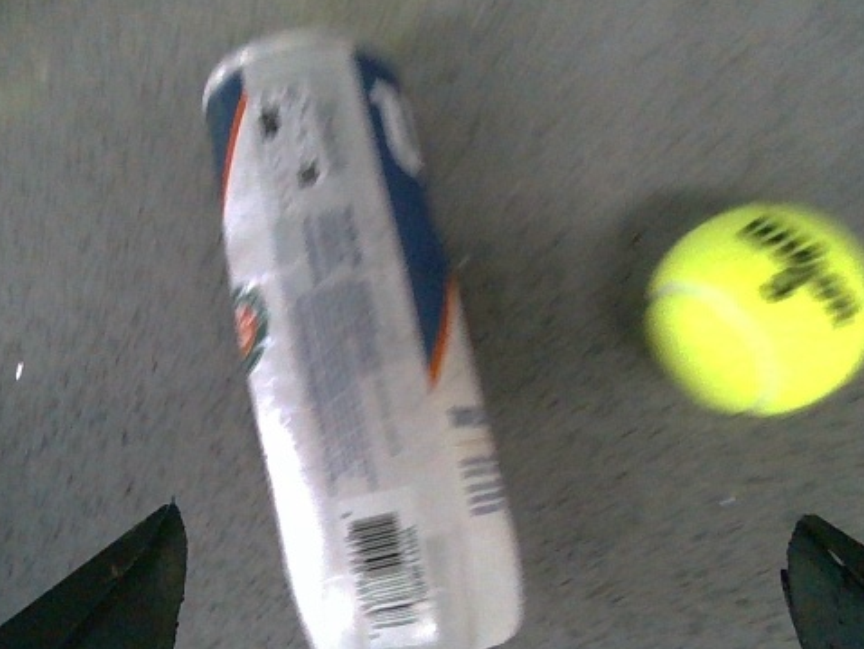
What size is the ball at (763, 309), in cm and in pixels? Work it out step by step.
Physical size ≈ 5.8 cm
Opposite edges: (706, 223), (822, 396)
Size in the image = √((822 - 706)² + (396 - 223)²) = 208 px
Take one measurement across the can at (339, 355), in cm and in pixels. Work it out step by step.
Physical size ≈ 7.0 cm
Opposite edges: (248, 375), (465, 328)
Size in the image = √((465 - 248)² + (375 - 328)²) = 222 px
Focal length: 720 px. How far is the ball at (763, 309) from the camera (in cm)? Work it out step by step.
Depth = focal length × physical size / size in the image = 720 × 5.8 / 208 = 20.1 cm
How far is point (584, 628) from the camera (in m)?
0.251
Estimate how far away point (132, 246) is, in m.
0.309
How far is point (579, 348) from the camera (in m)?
0.264
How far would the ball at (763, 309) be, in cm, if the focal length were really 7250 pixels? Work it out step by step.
Depth = focal length × physical size / size in the image = 7250 × 5.8 / 208 = 202.2 cm
